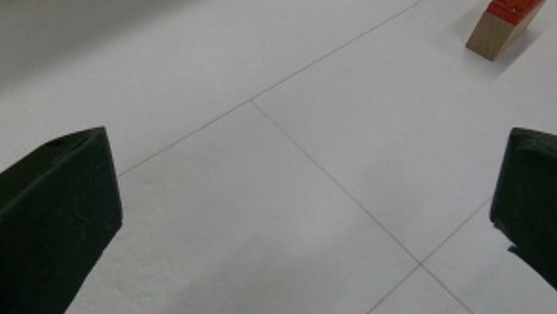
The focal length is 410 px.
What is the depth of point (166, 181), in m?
0.151
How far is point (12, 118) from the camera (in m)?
0.164
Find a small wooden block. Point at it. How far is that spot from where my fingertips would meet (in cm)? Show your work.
Where the fingertips would meet: at (295, 166), depth: about 10.8 cm
Small wooden block: at (510, 12), depth: about 17.4 cm
Forward = object depth - fingertip depth = 17.4 - 10.8 = 6.6 cm
Right of the fingertips: about 9.4 cm
Down from the fingertips: about -6.8 cm
Distance = sqrt(forward^2 + right^2 + down^2) = sqrt(6.6^2 + 9.4^2 + (-6.8)^2) = 13.3 cm
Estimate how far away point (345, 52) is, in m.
0.191
